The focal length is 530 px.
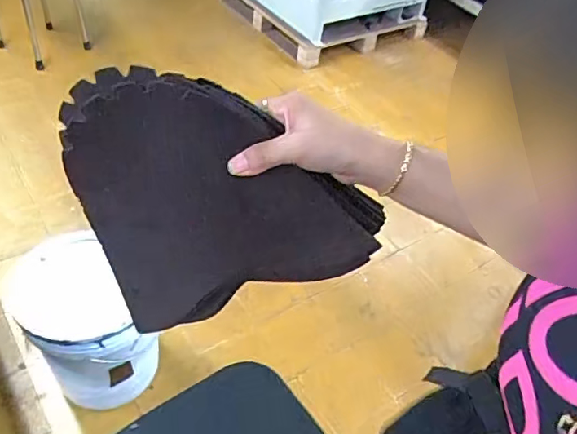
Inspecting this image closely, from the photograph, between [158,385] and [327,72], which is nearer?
[158,385]

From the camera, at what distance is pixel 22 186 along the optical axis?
167.4cm

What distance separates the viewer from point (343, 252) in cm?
47.5

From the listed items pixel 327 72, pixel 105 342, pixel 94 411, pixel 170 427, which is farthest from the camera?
pixel 327 72

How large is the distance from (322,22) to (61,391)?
6.266ft

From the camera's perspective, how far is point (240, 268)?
1.557 ft

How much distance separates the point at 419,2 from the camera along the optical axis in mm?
2670

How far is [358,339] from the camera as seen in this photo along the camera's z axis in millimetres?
1615

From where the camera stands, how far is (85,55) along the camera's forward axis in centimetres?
249.0

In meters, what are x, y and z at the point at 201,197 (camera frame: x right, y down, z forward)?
(-0.073, -0.017, 0.442)

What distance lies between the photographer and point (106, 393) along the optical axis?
128.0cm

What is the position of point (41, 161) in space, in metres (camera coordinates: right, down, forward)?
(-0.825, -0.184, 1.763)

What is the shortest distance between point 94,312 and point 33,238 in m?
0.607

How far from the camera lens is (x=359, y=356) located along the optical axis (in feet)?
5.159

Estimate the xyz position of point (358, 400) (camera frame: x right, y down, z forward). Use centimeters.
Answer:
(19.2, 50.2, 143.9)

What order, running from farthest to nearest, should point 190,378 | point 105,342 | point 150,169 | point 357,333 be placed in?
point 357,333 → point 190,378 → point 105,342 → point 150,169

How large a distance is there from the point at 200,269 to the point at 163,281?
0.123 ft

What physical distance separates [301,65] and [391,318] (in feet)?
4.681

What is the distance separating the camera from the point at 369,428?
1361 mm

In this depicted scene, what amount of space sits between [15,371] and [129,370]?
0.355 meters

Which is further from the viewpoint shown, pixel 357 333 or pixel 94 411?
pixel 357 333

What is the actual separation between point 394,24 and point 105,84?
8.443 feet

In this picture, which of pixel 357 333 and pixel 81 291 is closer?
pixel 81 291
